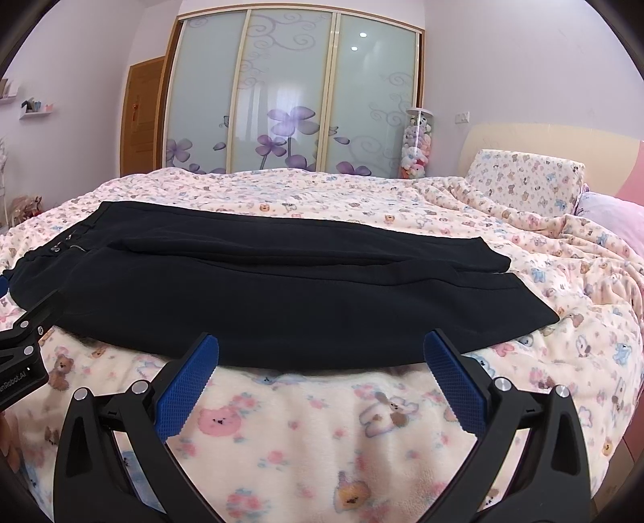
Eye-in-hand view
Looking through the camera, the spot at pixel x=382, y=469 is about 96 millimetres away.
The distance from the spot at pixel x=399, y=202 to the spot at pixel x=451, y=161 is 1162 millimetres.
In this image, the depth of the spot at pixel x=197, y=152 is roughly 2008 millimetres.
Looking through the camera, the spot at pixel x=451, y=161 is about 1594 millimetres away.
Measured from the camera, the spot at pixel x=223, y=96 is 1806 millimetres away.
